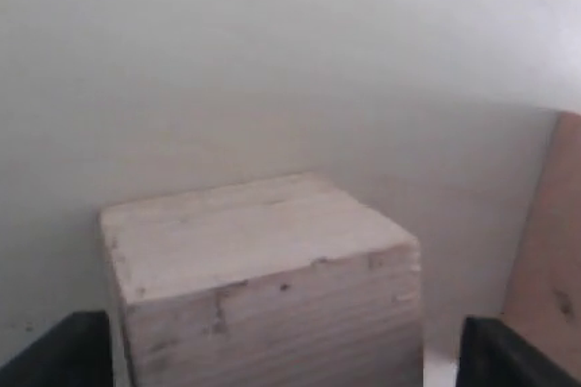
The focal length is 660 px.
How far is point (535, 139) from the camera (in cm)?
18.0
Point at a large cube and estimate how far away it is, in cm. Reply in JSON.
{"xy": [268, 294], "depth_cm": 10.7}
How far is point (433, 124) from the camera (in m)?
0.168
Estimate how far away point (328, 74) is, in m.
0.154
